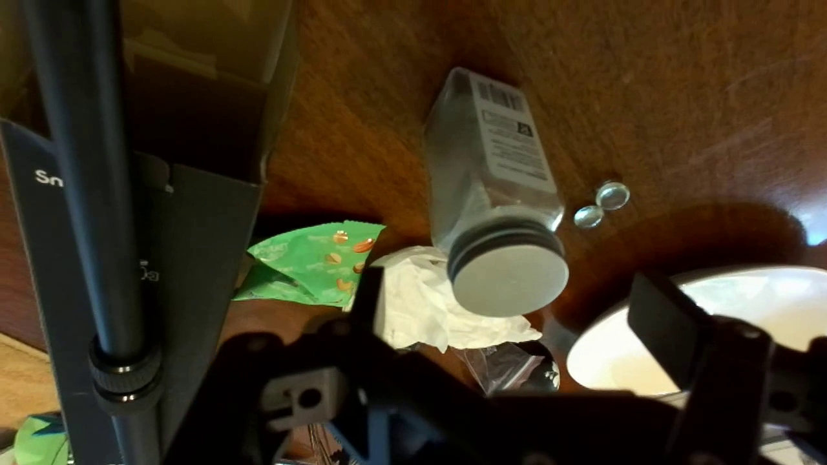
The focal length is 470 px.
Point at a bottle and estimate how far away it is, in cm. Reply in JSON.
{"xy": [495, 201], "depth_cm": 17.0}
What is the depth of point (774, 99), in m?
0.248
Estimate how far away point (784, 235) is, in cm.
34.1
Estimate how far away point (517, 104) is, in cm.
21.6
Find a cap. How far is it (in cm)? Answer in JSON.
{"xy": [506, 263], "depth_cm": 16.4}
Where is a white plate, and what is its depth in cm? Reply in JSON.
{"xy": [773, 296], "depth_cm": 37.6}
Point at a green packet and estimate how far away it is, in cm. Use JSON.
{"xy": [305, 272], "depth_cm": 29.7}
